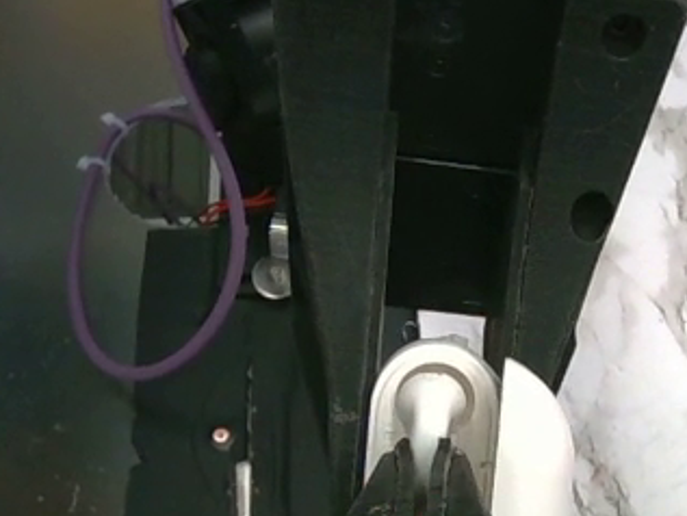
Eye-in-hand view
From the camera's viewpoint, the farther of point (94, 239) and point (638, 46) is point (94, 239).
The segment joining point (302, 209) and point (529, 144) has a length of 1.8 inches.
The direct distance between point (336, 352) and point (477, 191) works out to 2.0 inches.
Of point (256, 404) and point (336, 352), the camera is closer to point (336, 352).
